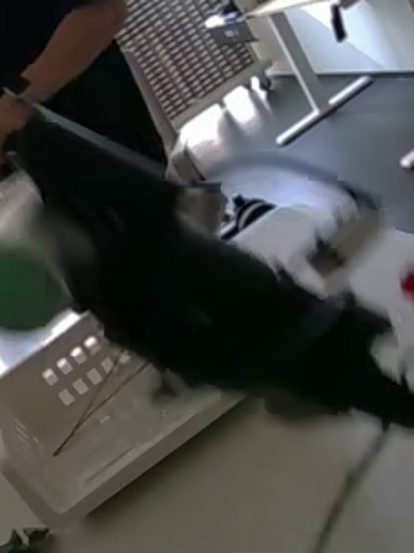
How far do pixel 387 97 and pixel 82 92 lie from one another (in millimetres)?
2556

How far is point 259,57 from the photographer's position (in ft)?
15.163

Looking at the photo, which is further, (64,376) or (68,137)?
(64,376)

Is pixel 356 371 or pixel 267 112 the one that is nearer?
pixel 356 371

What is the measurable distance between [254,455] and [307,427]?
0.201ft

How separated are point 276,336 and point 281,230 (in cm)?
77.7

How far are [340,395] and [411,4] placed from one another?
2.603 m

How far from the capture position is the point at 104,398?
0.981m

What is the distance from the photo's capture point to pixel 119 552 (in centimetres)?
72.8

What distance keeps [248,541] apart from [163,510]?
4.96 inches

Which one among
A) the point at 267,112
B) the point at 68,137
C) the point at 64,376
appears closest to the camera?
the point at 68,137

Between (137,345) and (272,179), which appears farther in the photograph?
(272,179)

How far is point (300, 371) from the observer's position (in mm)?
385

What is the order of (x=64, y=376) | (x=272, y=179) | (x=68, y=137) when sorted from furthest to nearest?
1. (x=272, y=179)
2. (x=64, y=376)
3. (x=68, y=137)

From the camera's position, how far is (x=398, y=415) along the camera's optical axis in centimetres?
39.8

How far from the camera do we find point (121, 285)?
15.20 inches

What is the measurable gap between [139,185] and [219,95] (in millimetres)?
4391

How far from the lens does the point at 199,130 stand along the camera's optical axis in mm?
4874

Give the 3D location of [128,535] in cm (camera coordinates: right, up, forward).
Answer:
(-8.3, -27.3, 74.1)

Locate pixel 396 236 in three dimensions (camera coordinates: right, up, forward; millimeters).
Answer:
(243, 51, 964)

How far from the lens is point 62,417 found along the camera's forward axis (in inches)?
38.34

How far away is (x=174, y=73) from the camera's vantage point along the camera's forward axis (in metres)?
4.542

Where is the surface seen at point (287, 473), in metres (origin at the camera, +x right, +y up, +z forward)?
(0.077, -0.192, 0.705)
